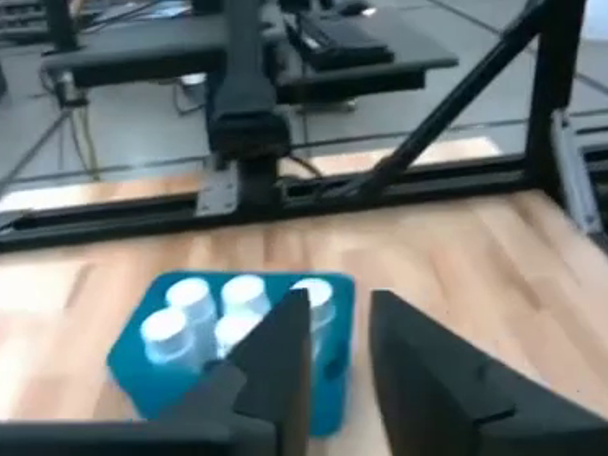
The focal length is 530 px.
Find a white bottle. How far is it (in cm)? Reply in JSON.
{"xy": [167, 337], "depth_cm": 40.1}
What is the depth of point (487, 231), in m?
0.631
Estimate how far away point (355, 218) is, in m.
0.685
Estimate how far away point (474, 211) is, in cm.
67.0
